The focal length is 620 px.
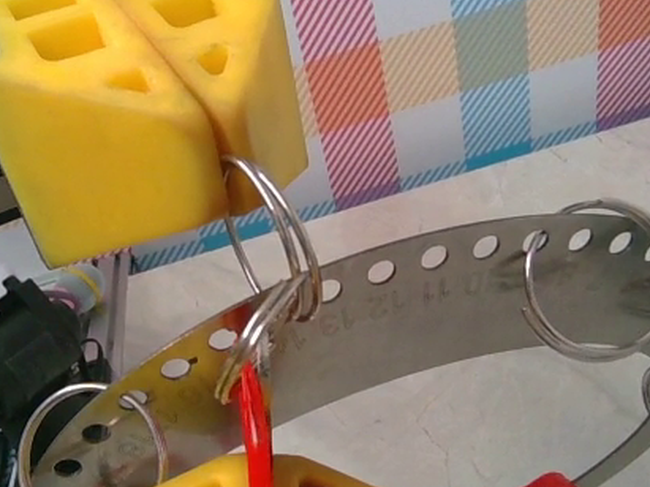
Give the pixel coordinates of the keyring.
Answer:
[532, 288]

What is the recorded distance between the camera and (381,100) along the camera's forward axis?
74.8 cm

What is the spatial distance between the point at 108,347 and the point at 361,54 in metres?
0.42

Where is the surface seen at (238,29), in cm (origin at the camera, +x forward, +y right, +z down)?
(8.8, -1.2, -3.0)

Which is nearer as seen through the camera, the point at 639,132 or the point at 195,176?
the point at 195,176

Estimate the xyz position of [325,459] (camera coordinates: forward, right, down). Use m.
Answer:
(0.434, 0.000, 0.151)

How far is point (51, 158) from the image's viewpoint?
0.264ft

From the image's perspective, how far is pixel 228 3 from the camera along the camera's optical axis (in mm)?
93

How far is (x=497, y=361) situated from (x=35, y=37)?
450mm

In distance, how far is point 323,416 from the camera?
469 mm

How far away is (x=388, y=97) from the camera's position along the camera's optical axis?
747 millimetres

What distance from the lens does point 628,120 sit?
85.1 cm

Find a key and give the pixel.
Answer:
(258,424)

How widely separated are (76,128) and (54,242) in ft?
0.07

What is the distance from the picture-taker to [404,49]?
28.60 inches

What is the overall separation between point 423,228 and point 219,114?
1.971 feet

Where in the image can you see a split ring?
(269, 234)

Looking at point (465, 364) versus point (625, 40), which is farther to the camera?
point (625, 40)

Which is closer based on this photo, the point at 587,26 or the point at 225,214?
the point at 225,214

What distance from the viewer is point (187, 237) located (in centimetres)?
77.3
